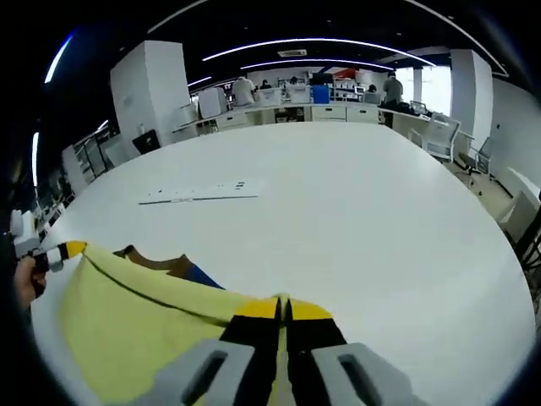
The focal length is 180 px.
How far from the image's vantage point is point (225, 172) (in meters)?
0.352

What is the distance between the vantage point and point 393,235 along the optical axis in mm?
170

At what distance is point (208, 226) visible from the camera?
0.221 meters

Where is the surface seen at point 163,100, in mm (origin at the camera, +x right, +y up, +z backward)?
(-1784, 1772, -1855)

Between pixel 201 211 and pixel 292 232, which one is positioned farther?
pixel 201 211

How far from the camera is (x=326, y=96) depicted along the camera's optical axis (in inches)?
68.25

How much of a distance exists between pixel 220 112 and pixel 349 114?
62.20 inches

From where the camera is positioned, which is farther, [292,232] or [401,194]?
[401,194]

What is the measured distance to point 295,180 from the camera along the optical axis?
0.289m

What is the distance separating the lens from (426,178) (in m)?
0.258

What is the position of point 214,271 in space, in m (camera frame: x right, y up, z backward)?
(-0.065, -0.056, -0.162)

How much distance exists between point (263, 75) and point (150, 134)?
5.041m

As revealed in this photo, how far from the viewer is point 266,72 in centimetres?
479.1

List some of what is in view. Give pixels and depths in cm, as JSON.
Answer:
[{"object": "white table", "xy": [355, 211], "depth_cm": 20.9}]

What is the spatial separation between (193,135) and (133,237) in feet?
9.755

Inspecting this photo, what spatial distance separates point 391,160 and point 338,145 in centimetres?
14.3

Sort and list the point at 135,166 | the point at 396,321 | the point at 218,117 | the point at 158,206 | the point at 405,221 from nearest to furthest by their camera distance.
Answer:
the point at 396,321, the point at 405,221, the point at 158,206, the point at 135,166, the point at 218,117

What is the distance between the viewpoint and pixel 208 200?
0.904ft
